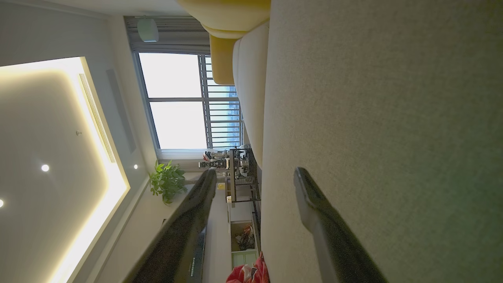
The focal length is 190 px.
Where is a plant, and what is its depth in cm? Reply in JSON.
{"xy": [166, 181], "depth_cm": 372.4}
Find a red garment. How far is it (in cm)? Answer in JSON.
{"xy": [256, 272], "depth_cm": 49.7}
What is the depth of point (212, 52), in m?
2.641
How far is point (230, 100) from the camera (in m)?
4.106
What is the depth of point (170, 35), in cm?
320.1
